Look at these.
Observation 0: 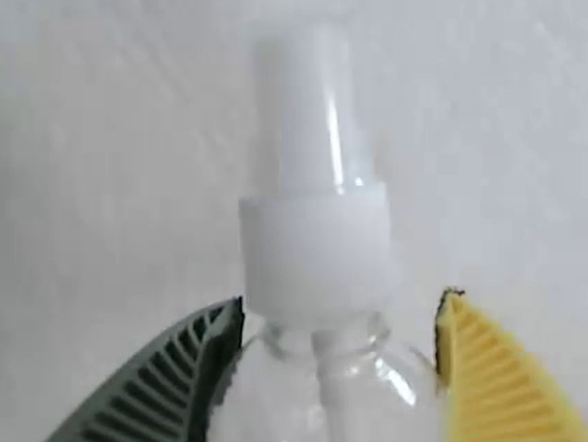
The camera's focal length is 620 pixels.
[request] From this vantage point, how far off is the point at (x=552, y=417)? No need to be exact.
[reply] Approx. 9 centimeters
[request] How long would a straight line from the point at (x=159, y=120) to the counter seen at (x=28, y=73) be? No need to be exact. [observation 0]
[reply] Approx. 4 centimeters
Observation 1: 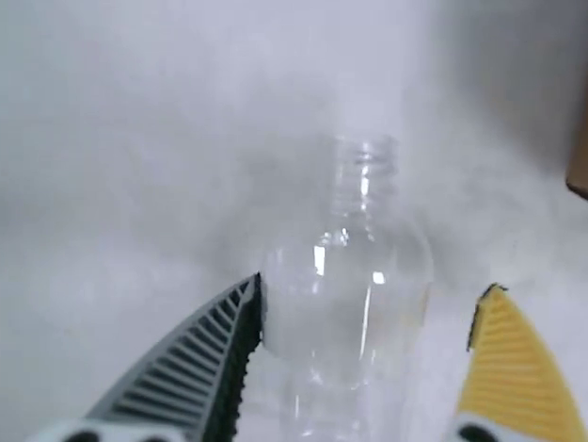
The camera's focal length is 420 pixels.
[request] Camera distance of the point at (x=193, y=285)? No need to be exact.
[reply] Approx. 13 centimeters
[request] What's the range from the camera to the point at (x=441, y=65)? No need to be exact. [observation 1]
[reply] Approx. 11 centimeters
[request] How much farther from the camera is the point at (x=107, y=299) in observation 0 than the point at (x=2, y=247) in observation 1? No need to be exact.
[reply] 5 centimeters
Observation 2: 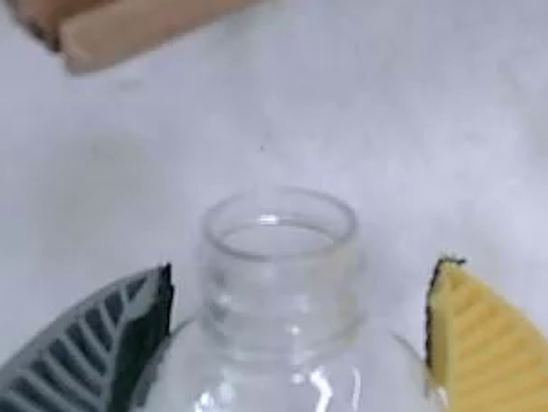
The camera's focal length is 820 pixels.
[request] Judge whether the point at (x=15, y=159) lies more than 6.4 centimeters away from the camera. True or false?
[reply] True
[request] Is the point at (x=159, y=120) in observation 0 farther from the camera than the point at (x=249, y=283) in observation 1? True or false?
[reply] True
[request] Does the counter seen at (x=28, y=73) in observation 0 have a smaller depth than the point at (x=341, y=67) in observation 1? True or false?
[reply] False
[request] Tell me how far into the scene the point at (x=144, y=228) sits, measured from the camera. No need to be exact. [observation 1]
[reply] Approx. 12 centimeters
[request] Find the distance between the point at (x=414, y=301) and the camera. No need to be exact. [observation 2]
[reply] Approx. 14 centimeters
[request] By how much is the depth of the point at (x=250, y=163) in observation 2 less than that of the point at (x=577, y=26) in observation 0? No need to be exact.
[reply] 9 centimeters
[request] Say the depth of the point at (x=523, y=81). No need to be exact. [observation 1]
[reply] Approx. 11 centimeters
